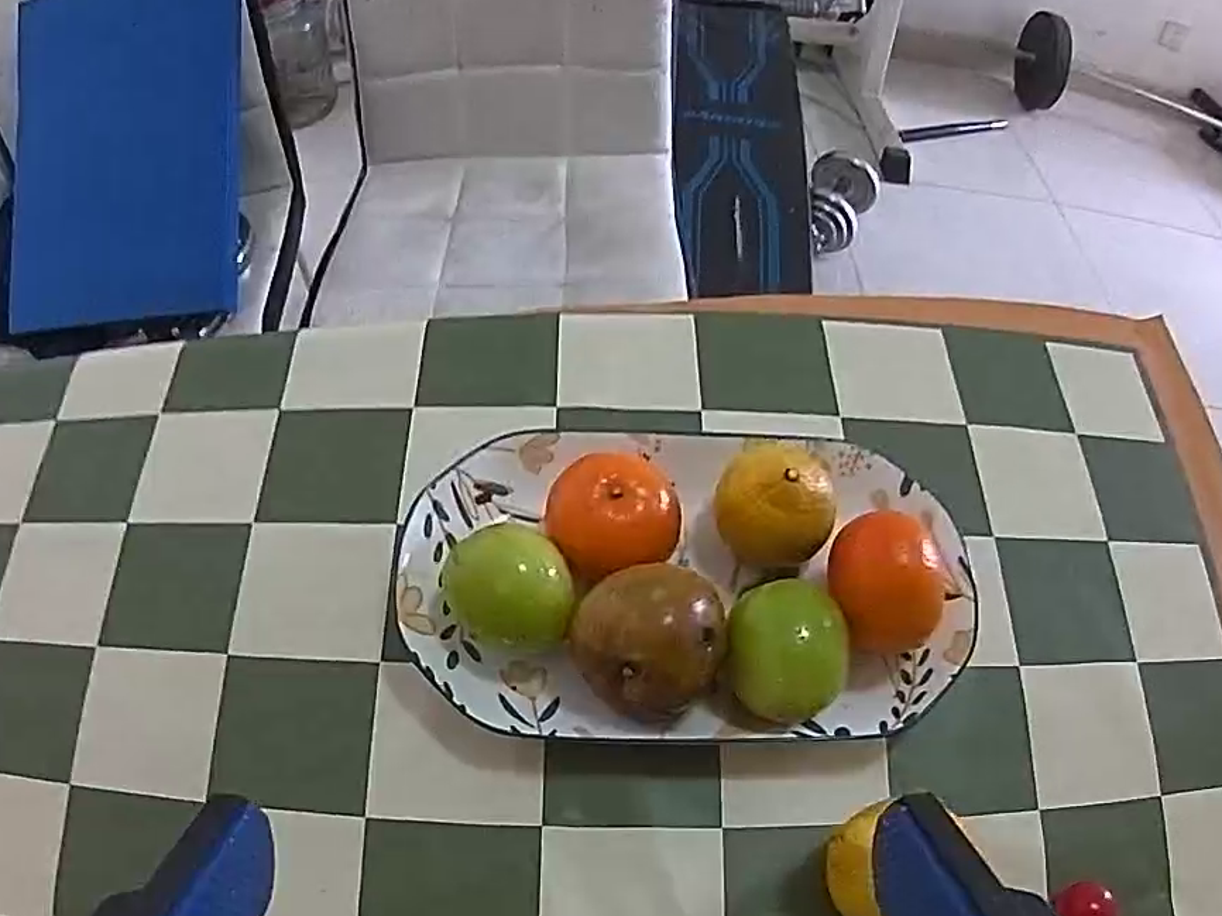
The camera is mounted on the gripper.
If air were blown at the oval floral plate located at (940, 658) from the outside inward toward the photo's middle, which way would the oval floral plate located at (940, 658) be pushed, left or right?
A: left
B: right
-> A
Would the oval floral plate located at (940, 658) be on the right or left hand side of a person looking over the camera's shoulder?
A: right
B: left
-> A
